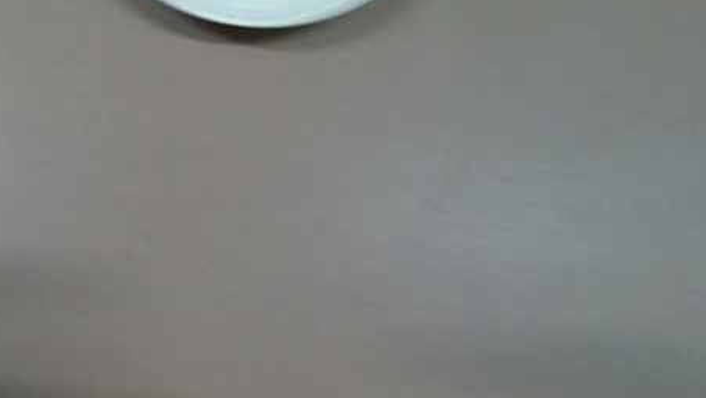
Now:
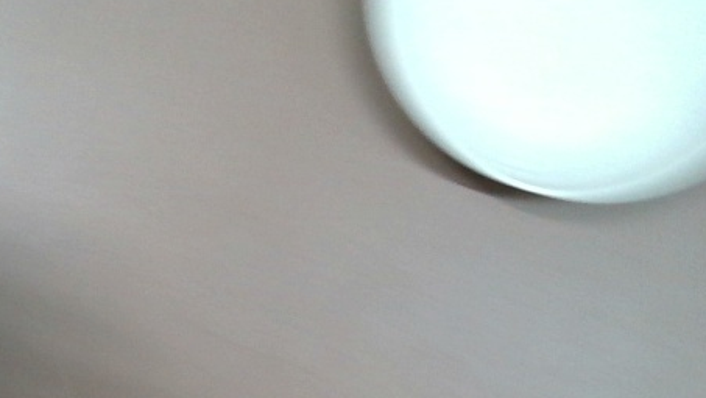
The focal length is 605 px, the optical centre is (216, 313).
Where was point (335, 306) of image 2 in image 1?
[140, 192]
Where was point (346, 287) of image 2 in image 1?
[145, 172]
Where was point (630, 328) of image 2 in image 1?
[414, 137]
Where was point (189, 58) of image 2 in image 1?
out of view
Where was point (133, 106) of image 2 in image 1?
out of view
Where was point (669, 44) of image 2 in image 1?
out of view
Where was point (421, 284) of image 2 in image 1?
[212, 150]
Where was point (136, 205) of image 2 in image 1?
out of view
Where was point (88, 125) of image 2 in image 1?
out of view
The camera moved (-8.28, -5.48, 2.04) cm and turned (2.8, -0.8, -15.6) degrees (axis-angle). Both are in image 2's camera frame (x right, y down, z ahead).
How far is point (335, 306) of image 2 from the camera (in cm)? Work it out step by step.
In image 1: (140, 192)
Lens distortion: small
With the camera's turn undone = (140, 192) rotated by (-2.8, 0.8, 15.6) degrees = (180, 208)
Shift in x = 180 - 335 = -155 px
Pixels from centre = 180 - 216 = -36 px
Depth = (focal length × move right - pixels from centre × move ahead) / shift = (605 × (-8.28) - (-36) × 2.04) / (-155) = (-5009.4 - (-73.44)) / (-155) = -4935.96 / (-155) = 31.8 cm
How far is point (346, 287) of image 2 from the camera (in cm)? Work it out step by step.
In image 1: (145, 172)
Lens distortion: small
With the camera's turn undone = (145, 172) rotated by (-2.8, 0.8, 15.6) degrees = (190, 190)
Shift in x = 190 - 346 = -156 px
Pixels from centre = 190 - 216 = -26 px
Depth = (focal length × move right - pixels from centre × move ahead) / shift = (605 × (-8.28) - (-26) × 2.04) / (-156) = (-5009.4 - (-53.04)) / (-156) = -4956.36 / (-156) = 31.8 cm
